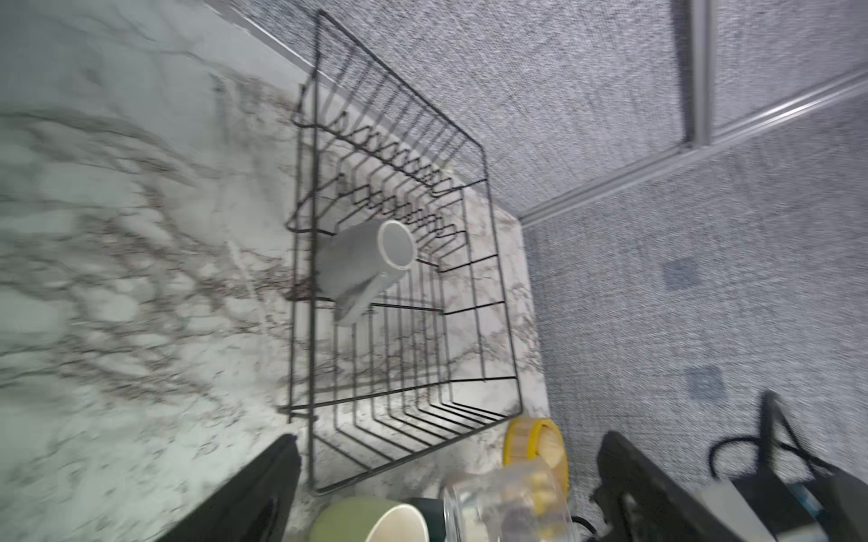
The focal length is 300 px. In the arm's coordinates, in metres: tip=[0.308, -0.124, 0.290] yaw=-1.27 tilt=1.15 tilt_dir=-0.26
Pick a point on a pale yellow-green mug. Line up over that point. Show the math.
Pale yellow-green mug: pixel (360, 518)
Going straight down, the gripper lands at: (194, 429)
Gap right in the picture ≈ 0.128 m
Gap up in the picture ≈ -0.070 m
Picture right, in the arm's axes = (cos(yaw), sin(yaw)) = (cos(-1.27), sin(-1.27)) = (0.296, -0.955)
Picture up, in the arm's axes = (-sin(yaw), cos(yaw)) = (0.955, 0.296)
Move = gap right × picture right + gap up × picture up = 0.128 × (0.296, -0.955) + (-0.070) × (0.955, 0.296) = (-0.029, -0.143) m
Goal = tip + move = (0.308, -0.124) + (-0.029, -0.143) = (0.279, -0.267) m
Distance to move = √((-0.029)² + (-0.143)²) = 0.146 m
Lined up before the move (within 0.02 m)? 0.146 ≥ 0.02, so no
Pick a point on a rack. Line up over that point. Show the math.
Rack: pixel (402, 382)
Going straight down, the gripper lands at: (194, 429)
Gap right in the picture ≈ 0.232 m
Gap up in the picture ≈ 0.053 m
Picture right, in the arm's axes = (cos(yaw), sin(yaw)) = (cos(-1.27), sin(-1.27)) = (0.296, -0.955)
Picture up, in the arm's axes = (-sin(yaw), cos(yaw)) = (0.955, 0.296)
Move = gap right × picture right + gap up × picture up = 0.232 × (0.296, -0.955) + 0.053 × (0.955, 0.296) = (0.119, -0.206) m
Goal = tip + move = (0.308, -0.124) + (0.119, -0.206) = (0.427, -0.330) m
Distance to move = √(0.119² + (-0.206)²) = 0.238 m
Lined up before the move (within 0.02 m)? 0.238 ≥ 0.02, so no
